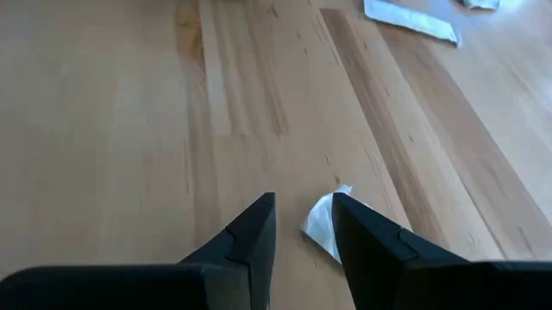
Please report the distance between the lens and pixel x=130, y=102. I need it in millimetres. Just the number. 135
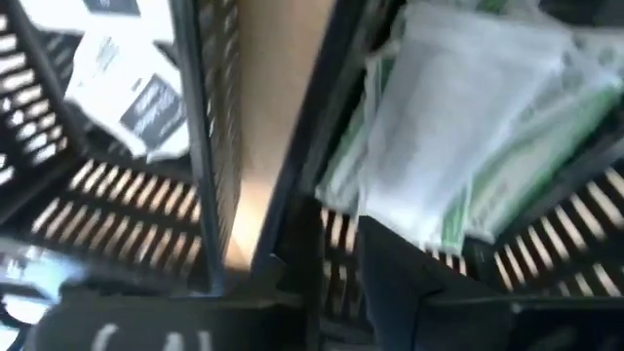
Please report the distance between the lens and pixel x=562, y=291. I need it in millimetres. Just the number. 116
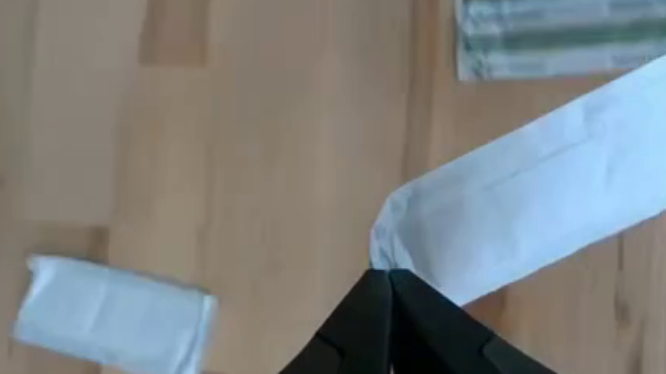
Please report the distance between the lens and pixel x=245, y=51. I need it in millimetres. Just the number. 214
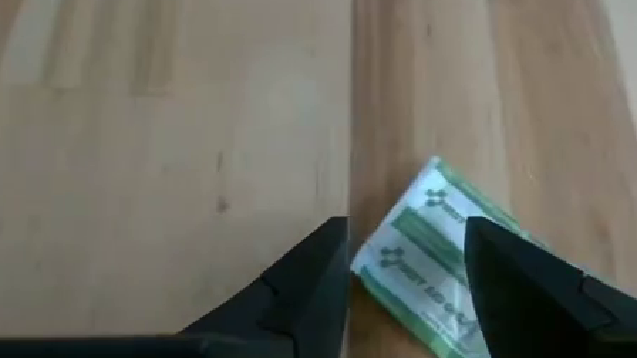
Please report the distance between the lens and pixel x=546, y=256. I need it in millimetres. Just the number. 78
